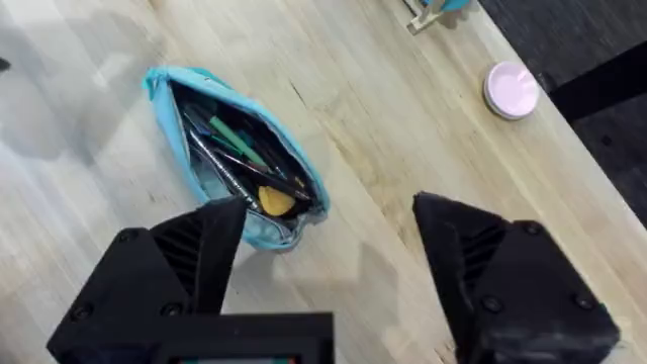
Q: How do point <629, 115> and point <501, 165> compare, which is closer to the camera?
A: Point <501, 165>.
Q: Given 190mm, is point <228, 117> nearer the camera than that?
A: No.
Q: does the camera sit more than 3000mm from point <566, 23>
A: No.
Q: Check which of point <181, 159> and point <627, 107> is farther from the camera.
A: Point <627, 107>.
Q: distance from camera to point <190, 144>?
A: Roughly 382mm.
